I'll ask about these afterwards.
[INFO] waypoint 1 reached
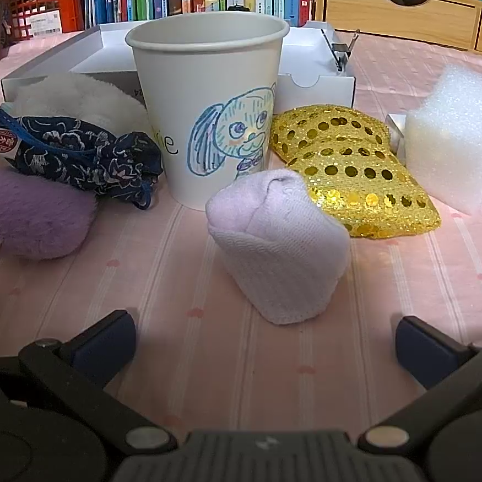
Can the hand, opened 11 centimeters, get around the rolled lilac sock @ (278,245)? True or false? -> true
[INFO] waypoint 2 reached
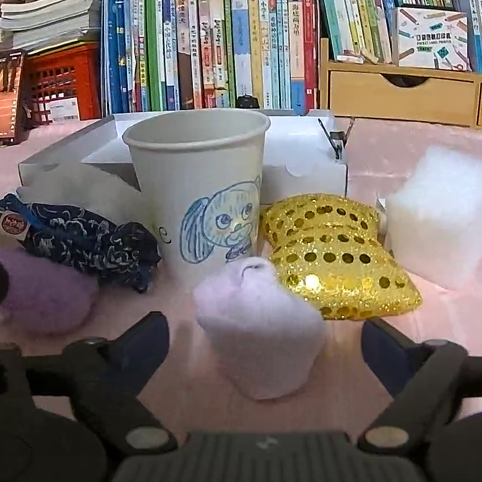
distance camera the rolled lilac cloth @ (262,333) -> 14.6 centimeters
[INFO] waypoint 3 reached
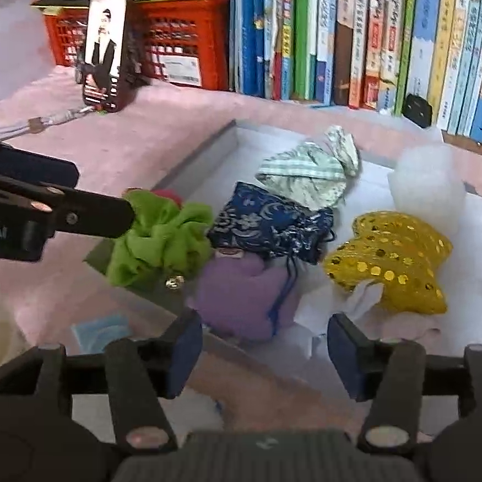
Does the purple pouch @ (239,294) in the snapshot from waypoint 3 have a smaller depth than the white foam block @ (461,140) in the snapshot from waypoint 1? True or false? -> false
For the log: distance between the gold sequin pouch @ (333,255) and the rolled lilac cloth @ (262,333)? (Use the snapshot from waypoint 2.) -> 7.1 centimeters
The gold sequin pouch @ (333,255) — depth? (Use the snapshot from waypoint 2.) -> 20.3 centimeters
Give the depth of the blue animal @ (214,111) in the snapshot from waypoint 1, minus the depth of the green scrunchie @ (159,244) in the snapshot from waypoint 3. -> -8.5 centimeters
